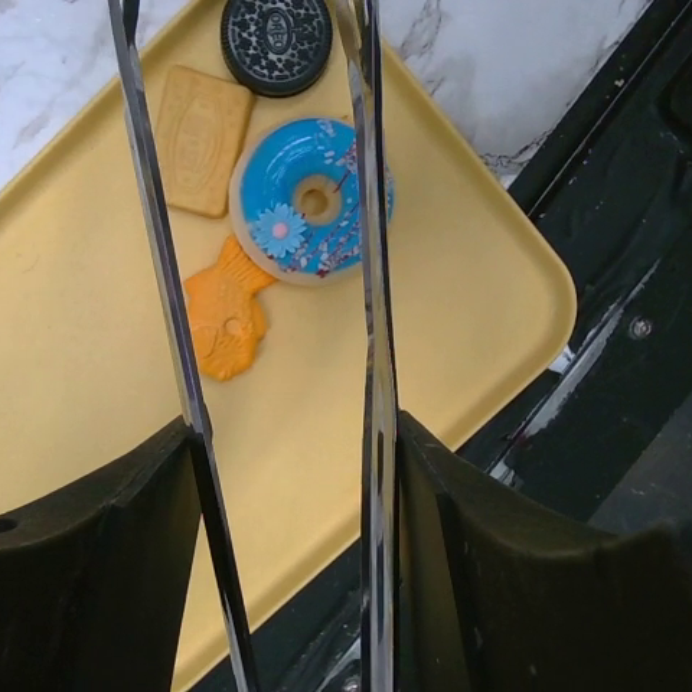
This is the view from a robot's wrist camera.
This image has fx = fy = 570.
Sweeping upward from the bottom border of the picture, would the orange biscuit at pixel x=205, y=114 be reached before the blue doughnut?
No.
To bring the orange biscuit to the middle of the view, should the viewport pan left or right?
Left.
